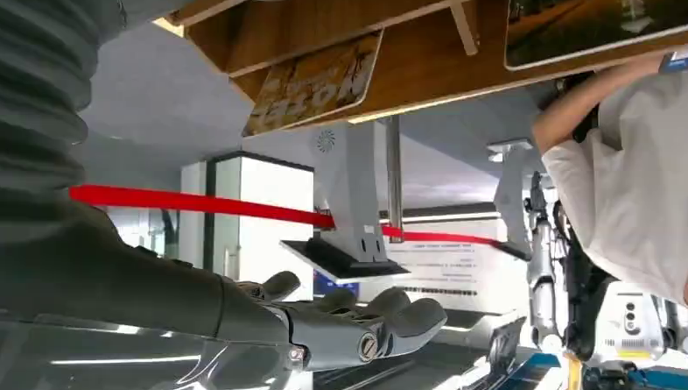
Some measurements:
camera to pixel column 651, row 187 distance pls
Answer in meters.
0.676 m
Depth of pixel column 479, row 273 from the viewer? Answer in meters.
6.866 m
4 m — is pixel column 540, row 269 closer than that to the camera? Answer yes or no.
yes
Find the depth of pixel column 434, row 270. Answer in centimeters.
738.9 cm
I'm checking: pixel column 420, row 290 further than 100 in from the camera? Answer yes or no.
yes
